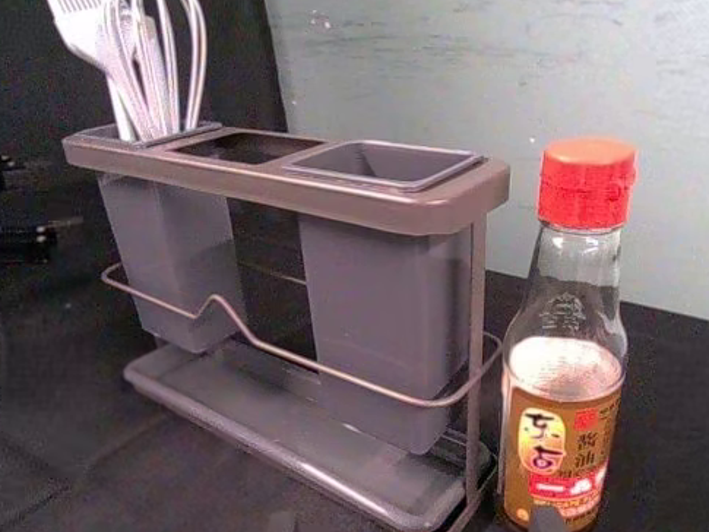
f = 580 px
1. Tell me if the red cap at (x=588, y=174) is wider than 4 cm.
No.
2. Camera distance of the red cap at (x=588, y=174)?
Approximately 18.0 cm.
